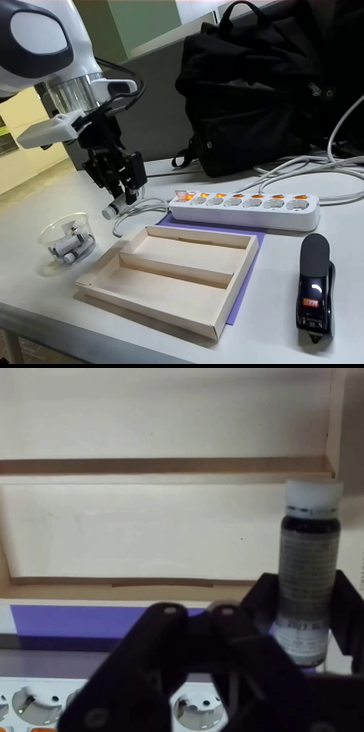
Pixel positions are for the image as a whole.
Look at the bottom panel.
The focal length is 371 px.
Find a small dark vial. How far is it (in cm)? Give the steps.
Location: (309, 570)
Endpoints: (278, 571), (335, 575)
Size in pixels = √((335 − 278)² + (575 − 571)²) = 57 px
Real size ≈ 2.4 cm
Depth = focal length × real size / size in pixels = 371 × 2.4 / 57 = 15.6 cm
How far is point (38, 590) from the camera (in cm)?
28.4
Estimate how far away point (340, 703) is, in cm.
8.3
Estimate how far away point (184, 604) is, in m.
0.278
